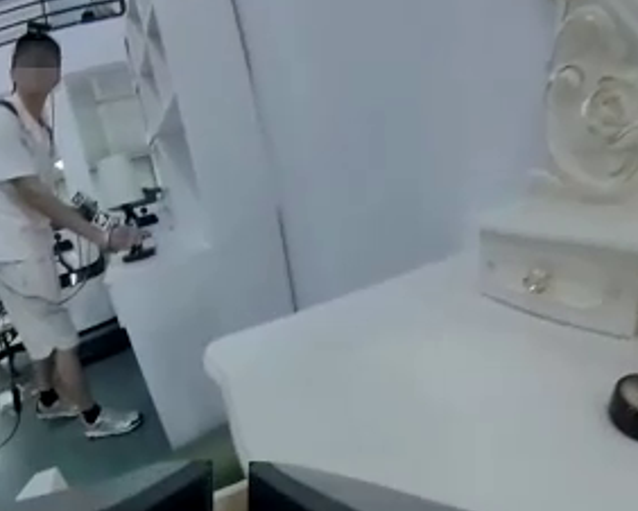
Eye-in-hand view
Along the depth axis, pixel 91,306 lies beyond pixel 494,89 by one thousand four hundred one millimetres.
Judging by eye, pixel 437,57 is five hundred ten millimetres from the camera.
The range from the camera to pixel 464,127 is five hundred thirteen millimetres.
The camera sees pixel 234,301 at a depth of one thousand one hundred six millimetres.
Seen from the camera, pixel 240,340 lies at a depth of three hundred seventy-four millimetres.
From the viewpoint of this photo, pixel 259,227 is one thousand one hundred eighteen millimetres away.
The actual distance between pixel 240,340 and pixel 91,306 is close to two thousand twenty-two millimetres.
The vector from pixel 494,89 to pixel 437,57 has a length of one hundred ten millimetres.
